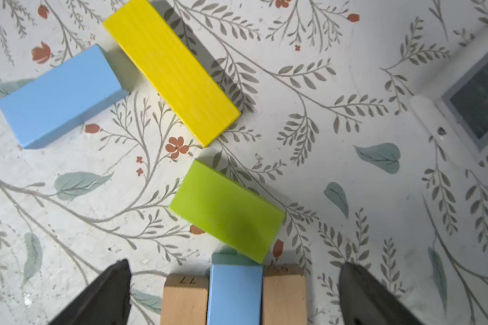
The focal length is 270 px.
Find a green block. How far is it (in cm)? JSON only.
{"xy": [212, 202], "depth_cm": 15.0}
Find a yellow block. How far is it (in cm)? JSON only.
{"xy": [138, 28], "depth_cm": 15.4}
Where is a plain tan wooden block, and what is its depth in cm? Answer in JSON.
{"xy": [185, 289], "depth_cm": 14.6}
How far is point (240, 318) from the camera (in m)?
0.147
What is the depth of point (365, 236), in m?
0.170
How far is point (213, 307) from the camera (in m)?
0.147
